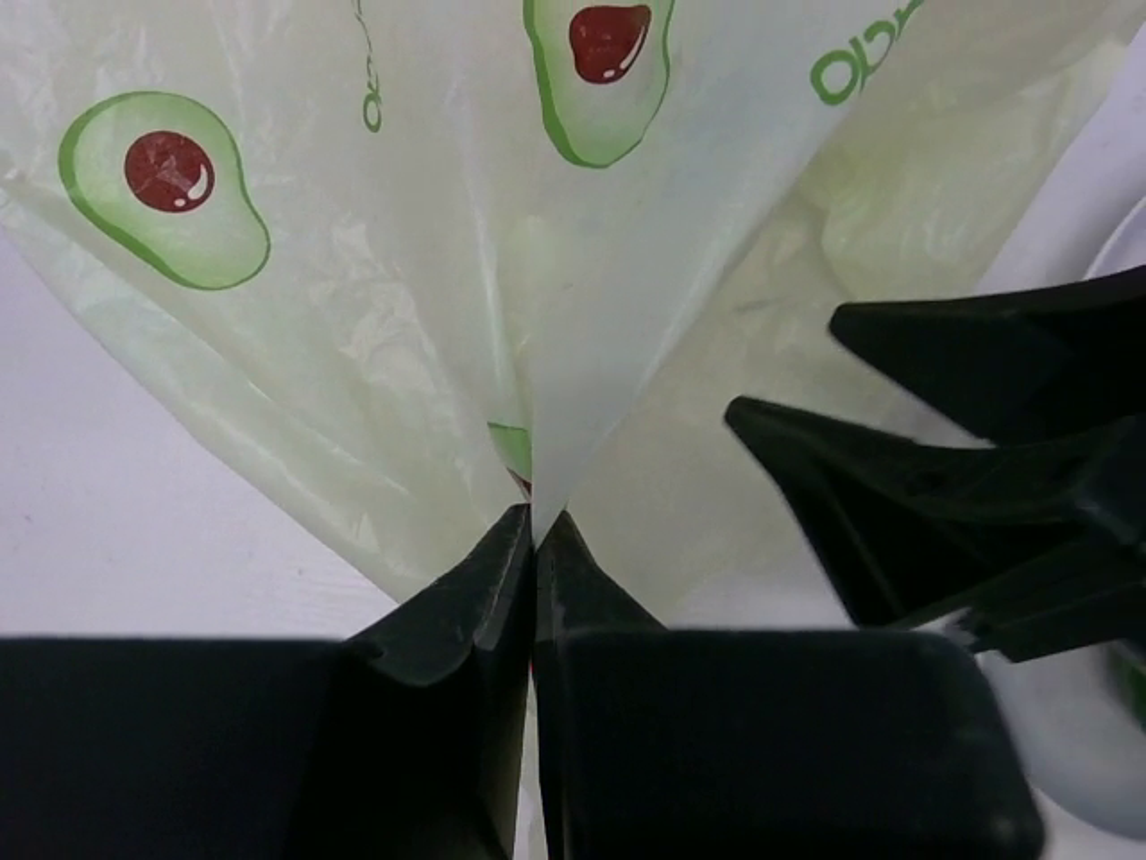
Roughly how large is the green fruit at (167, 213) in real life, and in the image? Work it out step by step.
Actual span ~ 9.0 cm
Edge pixels: (124, 95), (194, 287)
Apparent span = sqrt((194 - 124)**2 + (287 - 95)**2) = 204 px
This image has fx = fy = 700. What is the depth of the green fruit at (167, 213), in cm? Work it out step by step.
Depth = focal length * actual span / apparent span = 700 * 9.0 / 204 = 30.9 cm
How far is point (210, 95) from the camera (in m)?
0.312
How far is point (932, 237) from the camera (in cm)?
31.1
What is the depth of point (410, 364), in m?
0.307
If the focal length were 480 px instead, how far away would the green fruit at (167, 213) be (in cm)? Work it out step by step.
Depth = focal length * actual span / apparent span = 480 * 9.0 / 204 = 21.2 cm
